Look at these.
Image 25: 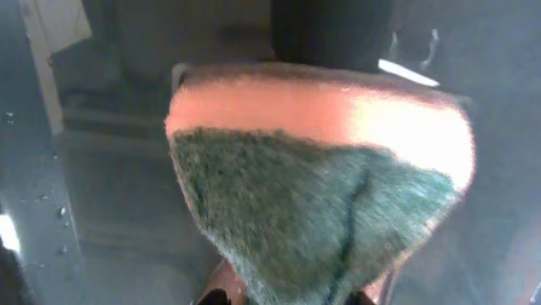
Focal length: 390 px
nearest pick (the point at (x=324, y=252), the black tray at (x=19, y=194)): point at (x=324, y=252)
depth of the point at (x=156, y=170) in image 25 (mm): 96
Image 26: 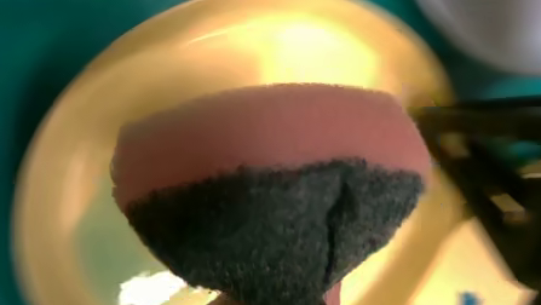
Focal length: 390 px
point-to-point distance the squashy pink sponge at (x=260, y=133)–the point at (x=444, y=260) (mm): 185
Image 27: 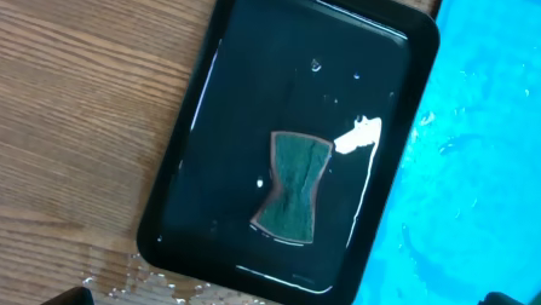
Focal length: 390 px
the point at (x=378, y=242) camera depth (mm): 360
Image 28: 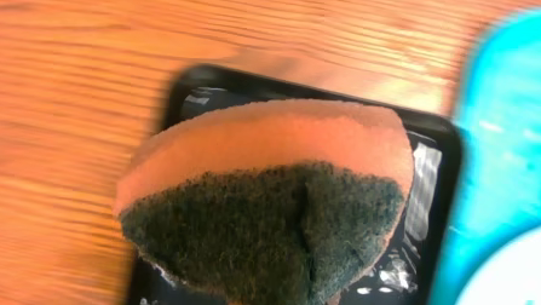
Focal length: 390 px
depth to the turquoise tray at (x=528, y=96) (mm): 254
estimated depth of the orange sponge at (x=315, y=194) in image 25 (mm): 66
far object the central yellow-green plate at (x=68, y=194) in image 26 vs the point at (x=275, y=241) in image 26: central yellow-green plate at (x=68, y=194) in image 26
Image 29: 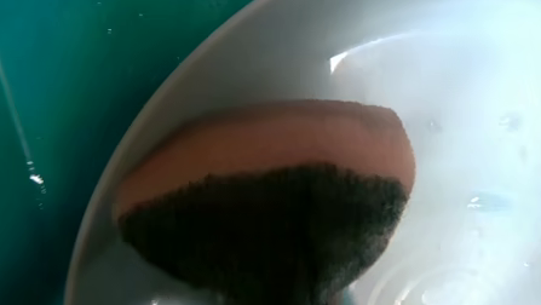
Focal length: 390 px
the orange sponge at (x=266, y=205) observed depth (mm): 73
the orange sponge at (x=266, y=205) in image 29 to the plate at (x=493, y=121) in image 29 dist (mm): 59
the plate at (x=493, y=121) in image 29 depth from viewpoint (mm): 91
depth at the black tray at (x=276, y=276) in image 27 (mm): 352
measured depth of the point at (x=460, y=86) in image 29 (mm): 89
